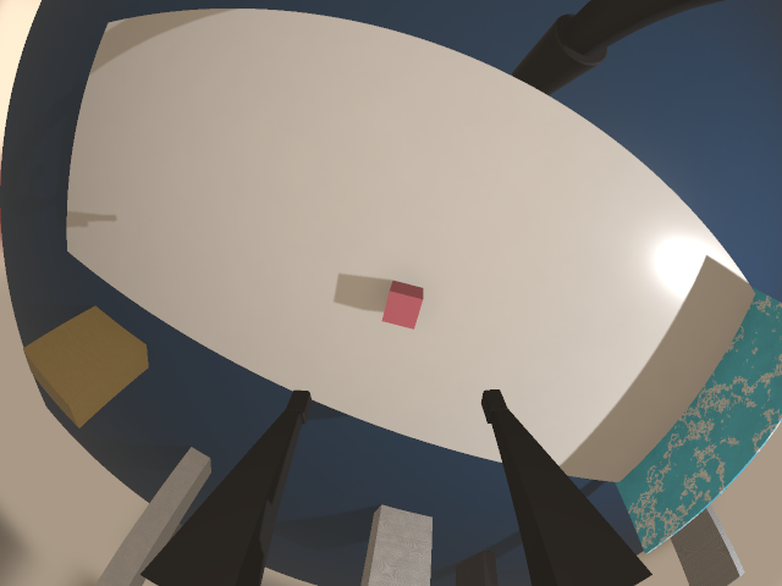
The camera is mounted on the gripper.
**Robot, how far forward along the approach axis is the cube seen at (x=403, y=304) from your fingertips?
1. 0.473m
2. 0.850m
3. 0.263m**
3.

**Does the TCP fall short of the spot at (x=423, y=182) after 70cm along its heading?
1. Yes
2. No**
2.

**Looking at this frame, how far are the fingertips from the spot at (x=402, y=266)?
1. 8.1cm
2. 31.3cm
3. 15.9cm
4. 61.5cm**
2.

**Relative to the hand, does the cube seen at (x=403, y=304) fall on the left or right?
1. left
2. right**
2.

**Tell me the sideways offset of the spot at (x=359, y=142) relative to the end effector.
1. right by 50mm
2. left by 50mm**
2.

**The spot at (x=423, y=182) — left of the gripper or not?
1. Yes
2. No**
2.

